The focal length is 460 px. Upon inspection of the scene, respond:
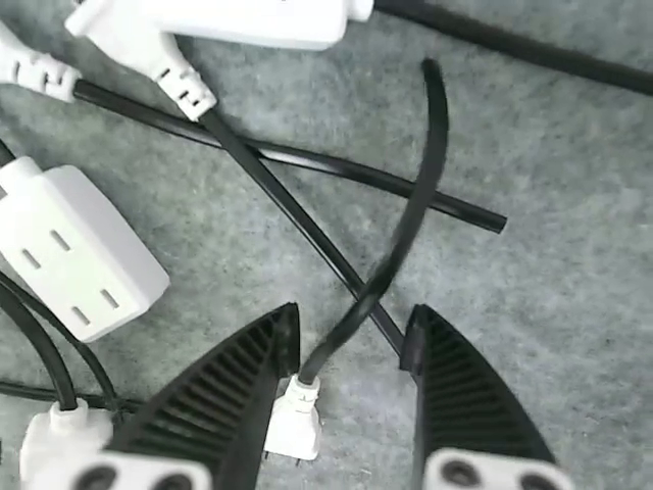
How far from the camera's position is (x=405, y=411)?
178 millimetres

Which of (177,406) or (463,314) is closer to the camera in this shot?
(177,406)

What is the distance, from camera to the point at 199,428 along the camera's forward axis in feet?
0.279

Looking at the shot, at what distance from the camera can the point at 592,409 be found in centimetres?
17.3

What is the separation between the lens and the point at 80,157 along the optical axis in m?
0.148

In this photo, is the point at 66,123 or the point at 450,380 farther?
the point at 66,123

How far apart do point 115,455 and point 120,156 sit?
10.0cm

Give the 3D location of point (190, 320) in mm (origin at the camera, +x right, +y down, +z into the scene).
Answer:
(-47, 29, 168)

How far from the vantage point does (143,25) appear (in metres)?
0.122

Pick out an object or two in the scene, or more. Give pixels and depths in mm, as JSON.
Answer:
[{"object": "small plug", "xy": [291, 431], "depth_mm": 170}]

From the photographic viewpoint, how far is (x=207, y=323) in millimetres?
168

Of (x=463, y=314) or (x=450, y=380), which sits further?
(x=463, y=314)

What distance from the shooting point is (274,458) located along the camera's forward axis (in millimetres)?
196

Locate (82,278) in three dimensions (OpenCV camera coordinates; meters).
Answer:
(-0.072, 0.011, 0.140)

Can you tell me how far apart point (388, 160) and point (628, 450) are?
0.490 ft

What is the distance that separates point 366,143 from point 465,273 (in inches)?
2.16

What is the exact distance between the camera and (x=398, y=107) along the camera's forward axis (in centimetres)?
13.7
